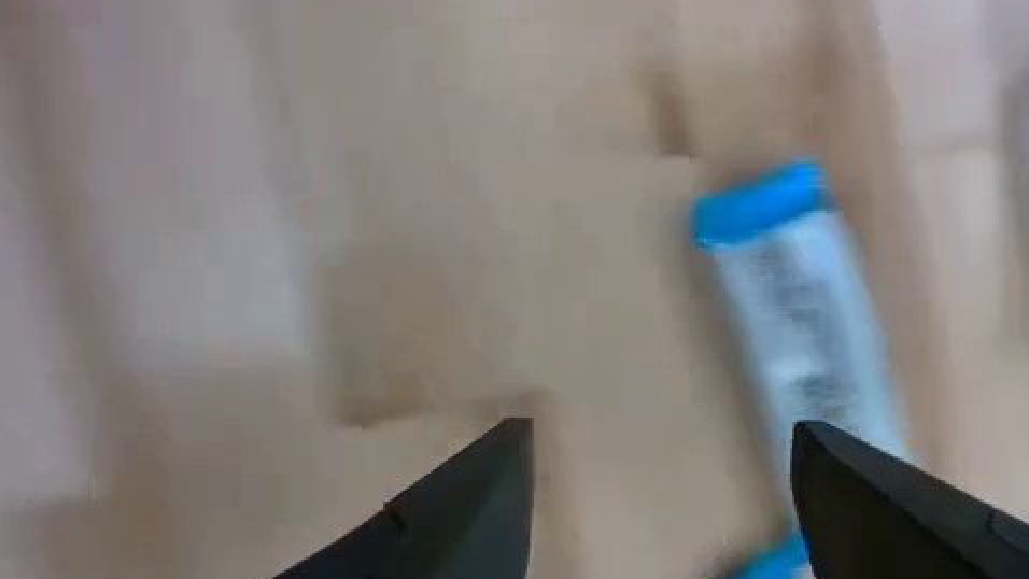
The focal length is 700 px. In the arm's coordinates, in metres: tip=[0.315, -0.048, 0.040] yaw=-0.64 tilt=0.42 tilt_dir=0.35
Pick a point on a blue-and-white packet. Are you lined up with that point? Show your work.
Blue-and-white packet: pixel (806, 326)
Going straight down, the gripper lands at: (613, 420)
Error right in the image ~ 0.044 m
Error up in the image ~ 0.021 m
Image right, in the arm's axes = (cos(yaw), sin(yaw)) = (cos(-0.64), sin(-0.64)) = (0.802, -0.597)
Image up, in the arm's axes = (-sin(yaw), cos(yaw)) = (0.597, 0.802)
Move = error right * image right + error up * image up = 0.044 * (0.802, -0.597) + 0.021 * (0.597, 0.802) = (0.048, -0.009) m
Goal = tip + move = (0.315, -0.048) + (0.048, -0.009) = (0.363, -0.057) m
Length of the move = sqrt(0.048**2 + (-0.009)**2) = 0.049 m
Lined up (within 0.02 m)? 0.049 >= 0.02, so no
